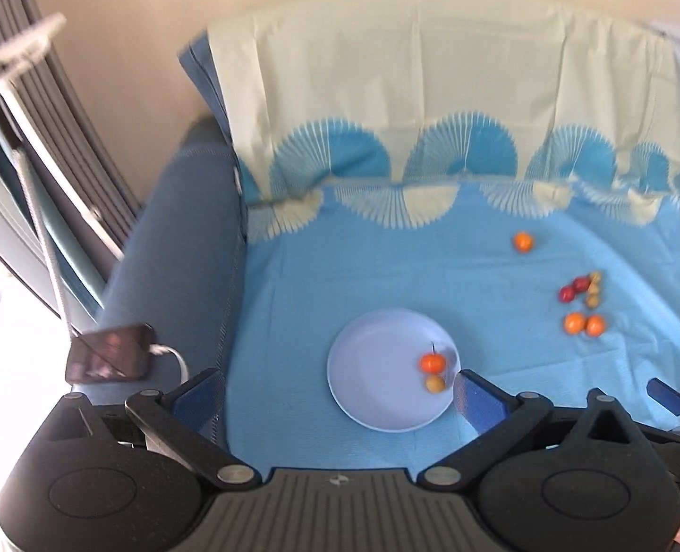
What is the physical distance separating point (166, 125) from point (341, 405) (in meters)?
0.838

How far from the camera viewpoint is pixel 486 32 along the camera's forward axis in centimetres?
51.2

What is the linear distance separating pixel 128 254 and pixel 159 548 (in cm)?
57.6

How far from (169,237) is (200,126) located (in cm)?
40.8

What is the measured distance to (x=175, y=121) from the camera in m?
0.811

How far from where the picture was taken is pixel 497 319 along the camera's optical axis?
0.538 m

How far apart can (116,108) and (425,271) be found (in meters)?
0.900

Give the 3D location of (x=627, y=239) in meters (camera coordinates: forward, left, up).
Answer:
(0.592, -0.646, 0.089)

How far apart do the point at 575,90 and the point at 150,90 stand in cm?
101.4

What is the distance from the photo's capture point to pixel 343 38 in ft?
1.771

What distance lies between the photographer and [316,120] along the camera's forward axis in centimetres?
63.7

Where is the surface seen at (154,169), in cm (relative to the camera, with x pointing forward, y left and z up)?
(92.3, 55.8, 32.5)

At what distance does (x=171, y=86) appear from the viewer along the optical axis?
0.724 meters

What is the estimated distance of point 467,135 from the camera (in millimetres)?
661

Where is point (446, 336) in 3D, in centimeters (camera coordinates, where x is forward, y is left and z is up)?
(51.0, -16.0, -9.0)

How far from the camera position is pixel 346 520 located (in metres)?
0.048

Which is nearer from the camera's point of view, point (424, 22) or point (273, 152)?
point (424, 22)

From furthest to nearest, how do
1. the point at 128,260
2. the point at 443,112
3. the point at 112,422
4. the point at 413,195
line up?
the point at 413,195 → the point at 443,112 → the point at 128,260 → the point at 112,422

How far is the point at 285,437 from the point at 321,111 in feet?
1.882

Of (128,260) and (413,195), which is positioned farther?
(413,195)

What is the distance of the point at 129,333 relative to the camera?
0.396 metres

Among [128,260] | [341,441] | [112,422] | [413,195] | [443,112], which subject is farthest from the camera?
[413,195]

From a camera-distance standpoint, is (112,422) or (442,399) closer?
(112,422)
